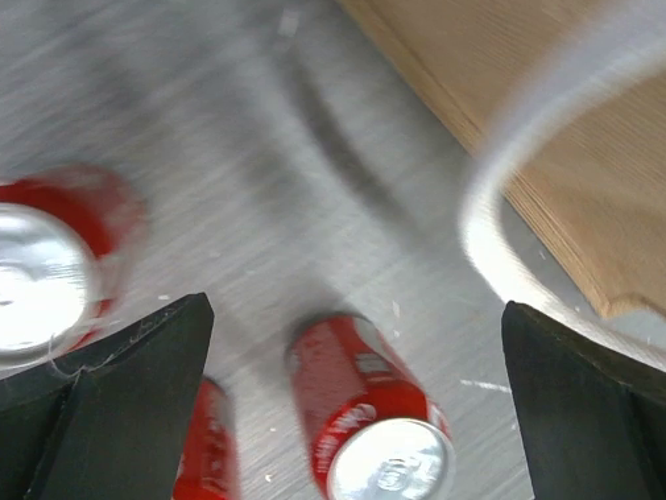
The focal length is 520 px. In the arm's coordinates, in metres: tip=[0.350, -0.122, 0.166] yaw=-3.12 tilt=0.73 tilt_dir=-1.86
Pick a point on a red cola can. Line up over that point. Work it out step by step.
Red cola can: pixel (38, 247)
Where the gripper would land: (287, 227)
Gap right in the picture: about -0.092 m
Gap up in the picture: about 0.015 m (measured in the arm's xy plane; from this camera angle, the point appears below the landing spot)
Picture right, in the arm's axes = (cos(yaw), sin(yaw)) = (cos(-3.12), sin(-3.12)) = (-1.000, -0.022)
Picture up, in the arm's axes = (-sin(yaw), cos(yaw)) = (0.022, -1.000)
Move = gap right * picture right + gap up * picture up = -0.092 * (-1.000, -0.022) + 0.015 * (0.022, -1.000) = (0.092, -0.013) m
Target = tip + move = (0.350, -0.122) + (0.092, -0.013) = (0.442, -0.135) m
Distance to move = sqrt(0.092^2 + (-0.013)^2) = 0.093 m
Lined up before moving (within 0.02 m)? 0.093 >= 0.02, so no
